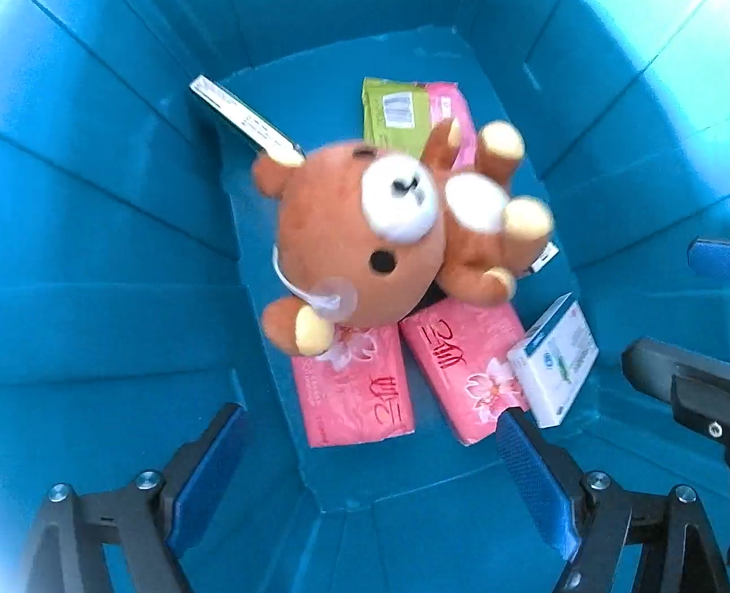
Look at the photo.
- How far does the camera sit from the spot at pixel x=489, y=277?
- 19.9 cm
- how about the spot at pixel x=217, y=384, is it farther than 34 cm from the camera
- no
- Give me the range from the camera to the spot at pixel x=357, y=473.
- 30.1 cm
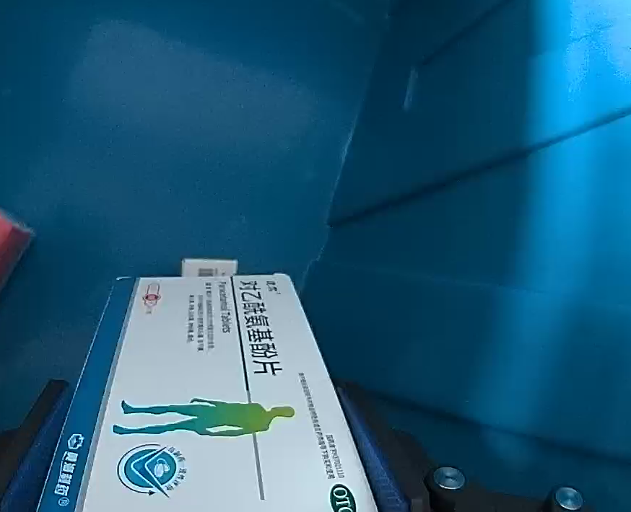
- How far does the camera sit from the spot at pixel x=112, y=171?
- 25.1 cm
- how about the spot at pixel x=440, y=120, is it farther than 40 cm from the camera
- no
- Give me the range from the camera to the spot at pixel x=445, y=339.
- 15.7 cm
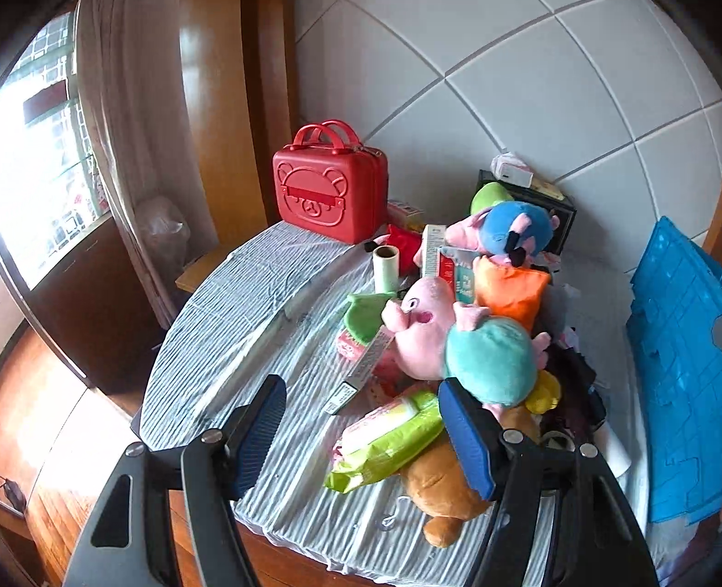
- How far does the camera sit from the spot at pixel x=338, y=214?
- 63.8 cm
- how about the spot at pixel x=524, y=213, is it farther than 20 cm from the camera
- yes
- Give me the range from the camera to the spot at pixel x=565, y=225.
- 58.7 cm
